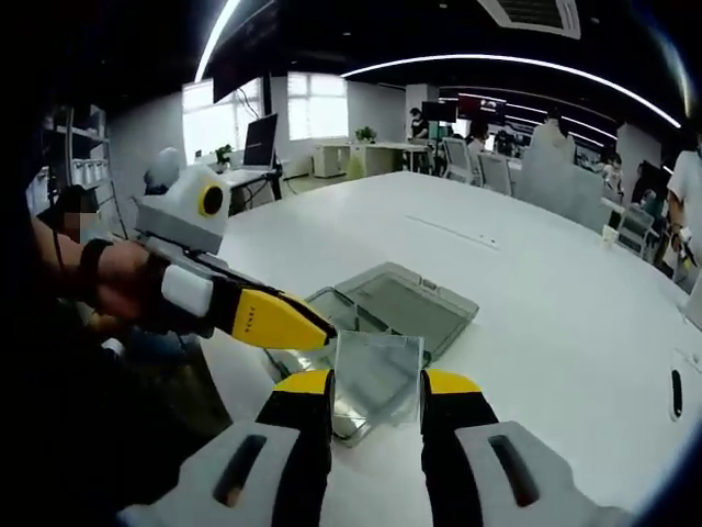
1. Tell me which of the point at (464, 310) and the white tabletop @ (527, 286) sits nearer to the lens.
the point at (464, 310)
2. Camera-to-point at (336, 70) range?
about 3.99 m
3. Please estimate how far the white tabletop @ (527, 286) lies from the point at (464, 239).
about 0.20 m
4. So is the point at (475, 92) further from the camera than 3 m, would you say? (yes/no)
yes
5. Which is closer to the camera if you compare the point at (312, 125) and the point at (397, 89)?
the point at (312, 125)
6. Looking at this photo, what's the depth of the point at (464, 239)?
about 0.52 m
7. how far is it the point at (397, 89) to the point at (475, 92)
about 2.25 m
